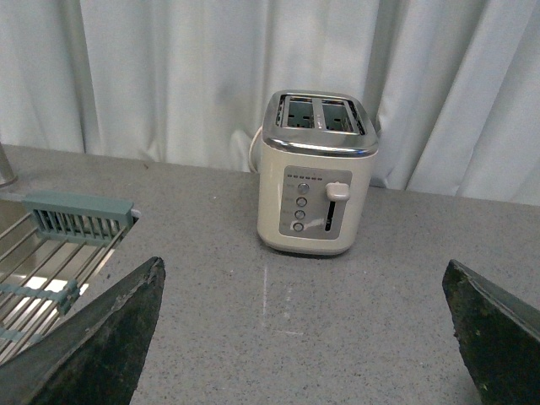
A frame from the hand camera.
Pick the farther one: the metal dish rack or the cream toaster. metal dish rack
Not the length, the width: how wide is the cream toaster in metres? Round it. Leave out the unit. 0.14
